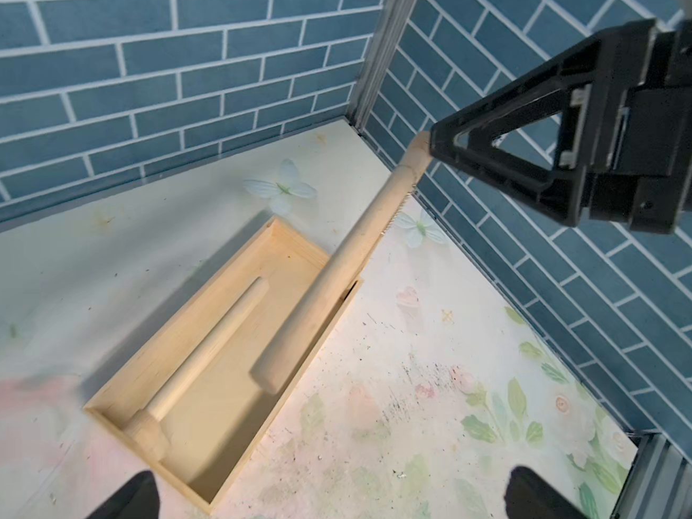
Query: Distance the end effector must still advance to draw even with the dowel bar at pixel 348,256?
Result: approximately 13.5 cm
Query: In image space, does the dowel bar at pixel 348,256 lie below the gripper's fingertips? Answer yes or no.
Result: no
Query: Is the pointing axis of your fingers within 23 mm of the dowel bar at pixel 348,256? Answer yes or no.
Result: yes
